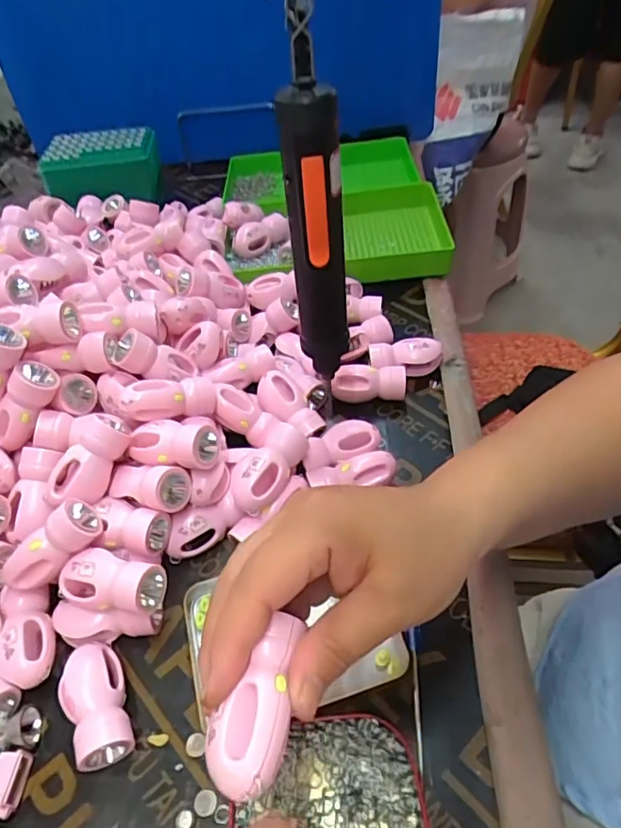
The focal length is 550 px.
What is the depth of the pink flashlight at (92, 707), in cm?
32.1
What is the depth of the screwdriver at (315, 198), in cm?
33.3
